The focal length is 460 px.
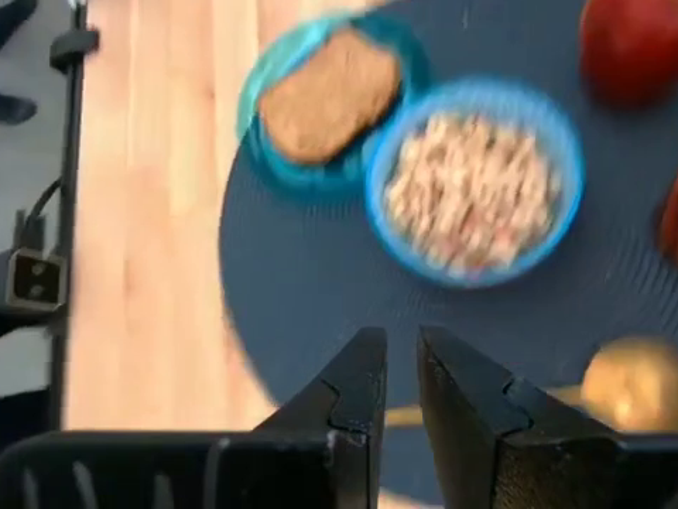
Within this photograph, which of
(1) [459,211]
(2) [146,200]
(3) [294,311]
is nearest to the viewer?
(1) [459,211]

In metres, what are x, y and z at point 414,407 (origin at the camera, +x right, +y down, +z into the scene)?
(0.049, 0.099, 0.291)

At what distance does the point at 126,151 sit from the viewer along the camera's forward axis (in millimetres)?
431

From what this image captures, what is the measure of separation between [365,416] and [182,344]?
327 mm

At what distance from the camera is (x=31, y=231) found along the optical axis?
402 mm

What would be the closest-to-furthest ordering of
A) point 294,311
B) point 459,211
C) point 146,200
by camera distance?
point 459,211 < point 294,311 < point 146,200

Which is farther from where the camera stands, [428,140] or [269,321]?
[269,321]

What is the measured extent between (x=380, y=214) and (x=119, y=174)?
0.276 meters

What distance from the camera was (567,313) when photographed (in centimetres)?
27.6

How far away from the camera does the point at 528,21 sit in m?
0.331

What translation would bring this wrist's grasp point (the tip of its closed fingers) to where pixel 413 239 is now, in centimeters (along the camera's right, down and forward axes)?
(2.9, -2.8, 16.7)

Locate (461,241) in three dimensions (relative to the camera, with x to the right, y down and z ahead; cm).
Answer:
(7.3, -0.8, 27.1)

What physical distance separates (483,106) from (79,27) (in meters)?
0.449

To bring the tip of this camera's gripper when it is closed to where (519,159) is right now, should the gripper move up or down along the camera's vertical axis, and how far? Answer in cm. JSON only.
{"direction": "up", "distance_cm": 7.6}

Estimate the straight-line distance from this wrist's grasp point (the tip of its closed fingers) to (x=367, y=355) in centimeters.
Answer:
2.7

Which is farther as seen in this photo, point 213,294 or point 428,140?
point 213,294

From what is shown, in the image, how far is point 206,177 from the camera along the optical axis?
393 millimetres

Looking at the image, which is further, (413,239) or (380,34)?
(380,34)

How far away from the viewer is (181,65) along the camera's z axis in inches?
17.20

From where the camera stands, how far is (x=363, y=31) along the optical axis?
14.40 inches

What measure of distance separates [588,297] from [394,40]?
0.240 metres

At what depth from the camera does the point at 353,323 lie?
31.7cm

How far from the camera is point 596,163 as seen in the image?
0.291 meters

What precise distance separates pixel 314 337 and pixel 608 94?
25.3 cm

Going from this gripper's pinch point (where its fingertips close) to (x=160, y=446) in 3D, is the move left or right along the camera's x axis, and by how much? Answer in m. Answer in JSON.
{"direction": "left", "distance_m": 0.029}

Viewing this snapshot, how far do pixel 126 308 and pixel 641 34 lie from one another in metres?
0.403

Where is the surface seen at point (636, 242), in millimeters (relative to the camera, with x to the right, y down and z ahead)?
(184, -7, 272)
